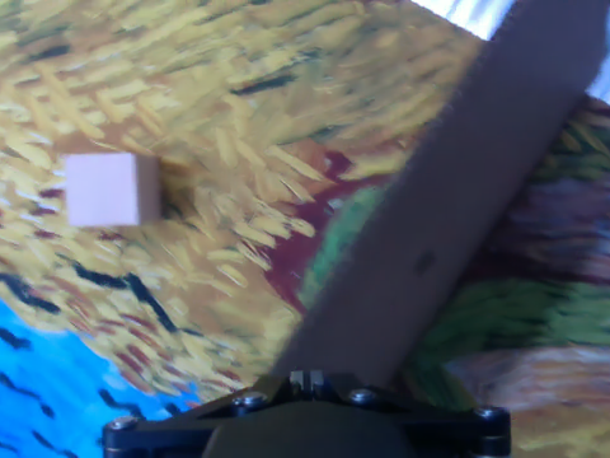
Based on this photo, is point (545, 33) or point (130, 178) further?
point (130, 178)

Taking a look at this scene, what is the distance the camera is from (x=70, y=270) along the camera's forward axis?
0.55 m

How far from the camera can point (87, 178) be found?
480 mm

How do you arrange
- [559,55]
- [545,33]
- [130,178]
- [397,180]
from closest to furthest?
[397,180]
[545,33]
[559,55]
[130,178]

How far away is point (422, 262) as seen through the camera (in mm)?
394

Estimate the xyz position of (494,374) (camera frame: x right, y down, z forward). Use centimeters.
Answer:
(17.7, 13.6, 53.4)

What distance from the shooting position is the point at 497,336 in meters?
0.53

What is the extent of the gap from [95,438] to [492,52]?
19.68 inches

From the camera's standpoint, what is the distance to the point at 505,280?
524 mm

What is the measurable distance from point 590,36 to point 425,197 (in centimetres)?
20.4

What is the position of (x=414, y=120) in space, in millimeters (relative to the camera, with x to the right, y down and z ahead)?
(100, -99, 517)

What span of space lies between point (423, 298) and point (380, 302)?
0.328 feet

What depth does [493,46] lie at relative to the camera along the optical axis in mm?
283

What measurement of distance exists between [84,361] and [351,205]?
0.29 meters

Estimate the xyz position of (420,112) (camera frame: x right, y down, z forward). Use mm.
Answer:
(104, -105, 516)

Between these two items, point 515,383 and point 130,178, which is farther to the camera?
point 515,383

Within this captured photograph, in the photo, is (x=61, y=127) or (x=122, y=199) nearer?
(x=122, y=199)

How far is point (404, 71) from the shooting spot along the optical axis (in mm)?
514

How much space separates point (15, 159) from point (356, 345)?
1.214 ft

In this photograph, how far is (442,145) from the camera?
301 millimetres

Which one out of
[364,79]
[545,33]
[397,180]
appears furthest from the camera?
[364,79]

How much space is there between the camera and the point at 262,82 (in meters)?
0.52

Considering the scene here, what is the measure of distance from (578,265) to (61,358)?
0.49 meters
